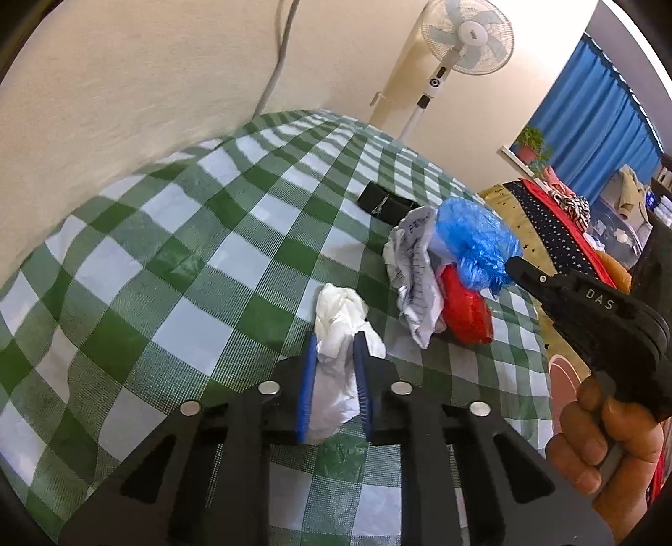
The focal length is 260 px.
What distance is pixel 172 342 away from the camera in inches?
3.95

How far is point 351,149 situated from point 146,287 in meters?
0.338

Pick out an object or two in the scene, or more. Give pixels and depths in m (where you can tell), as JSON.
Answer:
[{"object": "crumpled white tissue", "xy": [340, 318], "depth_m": 0.133}, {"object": "black pouch", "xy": [384, 204], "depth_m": 0.247}, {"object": "green checked tablecloth", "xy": [176, 234], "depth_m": 0.129}, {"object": "red plastic bag", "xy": [464, 306], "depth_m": 0.164}, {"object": "standing fan", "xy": [457, 38]}, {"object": "crumpled printed paper", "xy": [414, 276], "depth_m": 0.151}]

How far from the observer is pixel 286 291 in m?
0.156

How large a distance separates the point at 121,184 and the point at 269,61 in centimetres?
22.2

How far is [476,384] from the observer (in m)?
0.170

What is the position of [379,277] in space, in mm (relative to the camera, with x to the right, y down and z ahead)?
(34, 2, 201)

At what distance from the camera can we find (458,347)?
0.622 feet

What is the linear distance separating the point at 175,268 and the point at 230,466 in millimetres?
110

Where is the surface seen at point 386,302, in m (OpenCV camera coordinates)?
(0.037, 0.020, 0.188)

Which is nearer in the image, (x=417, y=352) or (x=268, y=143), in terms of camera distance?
(x=417, y=352)

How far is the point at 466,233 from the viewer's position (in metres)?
0.172

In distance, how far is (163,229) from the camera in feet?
0.408

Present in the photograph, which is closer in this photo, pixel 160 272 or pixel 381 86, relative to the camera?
pixel 160 272

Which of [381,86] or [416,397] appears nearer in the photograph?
[416,397]

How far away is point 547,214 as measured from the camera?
24.26 inches

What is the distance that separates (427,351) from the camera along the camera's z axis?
6.87 inches

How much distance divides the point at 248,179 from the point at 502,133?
1.572m
